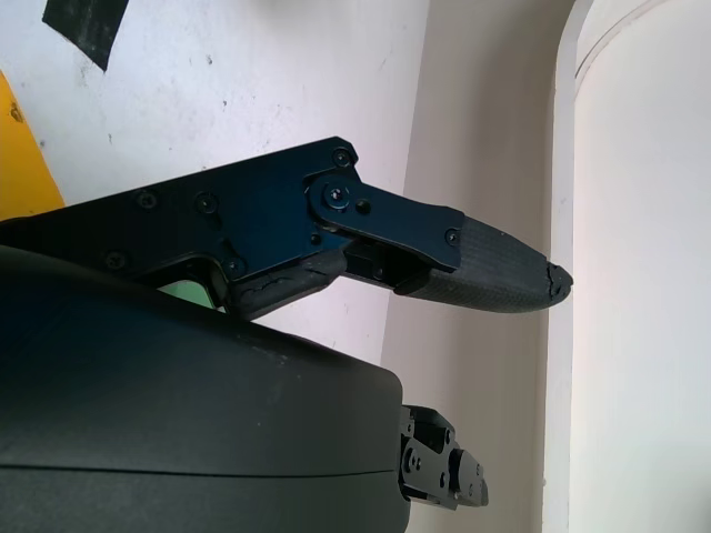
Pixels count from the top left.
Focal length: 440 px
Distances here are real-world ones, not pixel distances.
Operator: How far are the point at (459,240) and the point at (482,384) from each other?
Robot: Straight line: 66.8cm.
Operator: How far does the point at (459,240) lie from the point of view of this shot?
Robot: That's 9.7cm.
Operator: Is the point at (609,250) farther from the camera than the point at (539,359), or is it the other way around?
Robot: It would be the point at (609,250).
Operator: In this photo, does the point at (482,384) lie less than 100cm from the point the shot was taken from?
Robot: yes
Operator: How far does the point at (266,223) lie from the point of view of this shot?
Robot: Approximately 8.4cm.
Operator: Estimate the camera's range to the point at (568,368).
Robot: The camera is 67.2cm from the point at (568,368).
